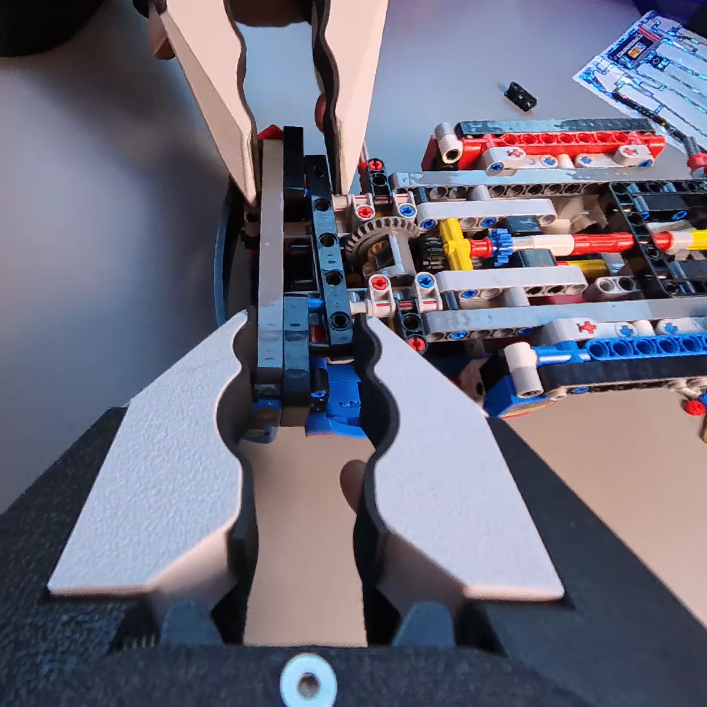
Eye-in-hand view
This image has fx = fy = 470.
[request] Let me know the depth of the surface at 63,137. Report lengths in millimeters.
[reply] That's 222 mm.
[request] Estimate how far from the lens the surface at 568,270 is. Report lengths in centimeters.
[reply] About 17.6 cm from the camera.
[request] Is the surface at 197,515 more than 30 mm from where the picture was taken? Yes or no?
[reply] yes
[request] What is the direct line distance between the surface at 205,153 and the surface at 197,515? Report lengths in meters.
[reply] Looks like 0.225 m.
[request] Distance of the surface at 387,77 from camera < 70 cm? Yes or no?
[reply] yes
